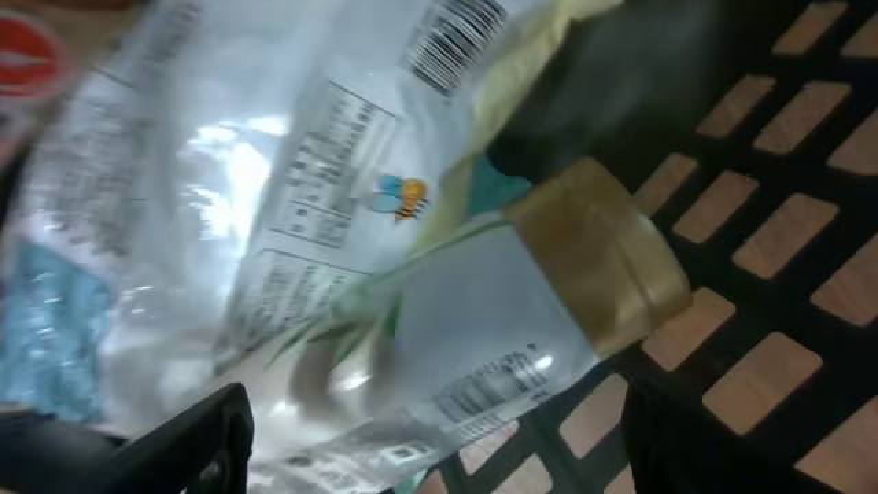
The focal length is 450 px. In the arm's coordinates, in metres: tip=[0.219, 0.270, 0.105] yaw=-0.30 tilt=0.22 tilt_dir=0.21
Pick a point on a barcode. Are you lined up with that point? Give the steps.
Barcode: pixel (508, 378)
Going straight down, the gripper lands at: (425, 366)
Offset right in the picture: about 0.019 m
Offset up in the picture: about -0.001 m
Picture right, in the arm's axes = (cos(yaw), sin(yaw)) = (cos(-0.30), sin(-0.30)) = (0.955, -0.296)
Picture up, in the arm's axes = (-sin(yaw), cos(yaw)) = (0.296, 0.955)
Move = offset right * picture right + offset up * picture up = 0.019 * (0.955, -0.296) + (-0.001) * (0.296, 0.955) = (0.018, -0.007) m
New position = tip + move = (0.219, 0.270) + (0.018, -0.007) = (0.237, 0.263) m
Length of the move = sqrt(0.018^2 + (-0.007)^2) = 0.019 m
Lined up (within 0.02 m)? 0.019 < 0.02, so yes
